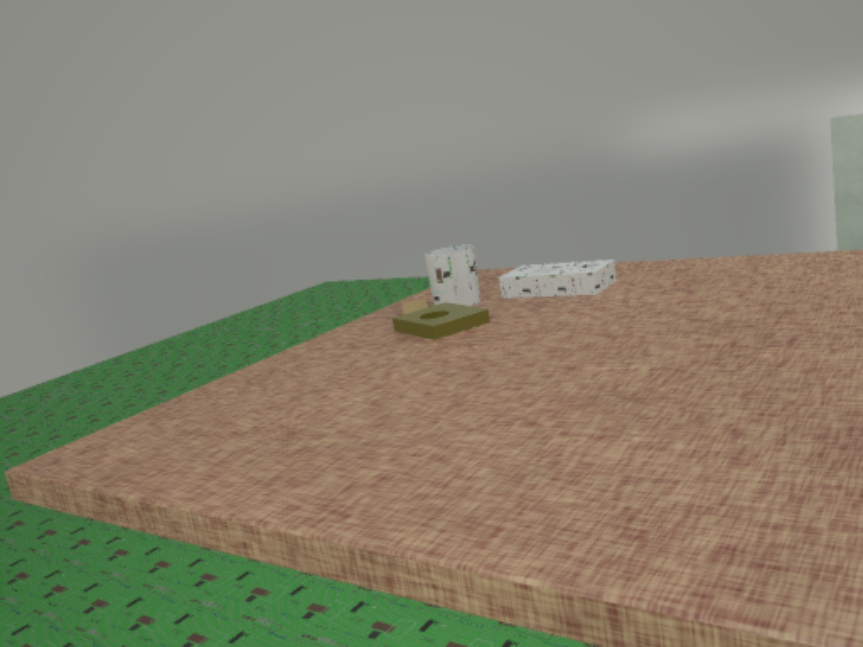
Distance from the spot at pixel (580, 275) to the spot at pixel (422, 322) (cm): 22.0 cm
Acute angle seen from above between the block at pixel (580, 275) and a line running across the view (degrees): 32 deg
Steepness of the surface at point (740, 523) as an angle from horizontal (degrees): 0 deg
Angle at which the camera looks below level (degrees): 13 deg
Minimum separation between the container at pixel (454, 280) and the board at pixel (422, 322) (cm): 2.8 cm
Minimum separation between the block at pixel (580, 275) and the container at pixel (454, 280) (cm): 2.9 cm
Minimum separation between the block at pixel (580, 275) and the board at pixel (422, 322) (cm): 8.9 cm
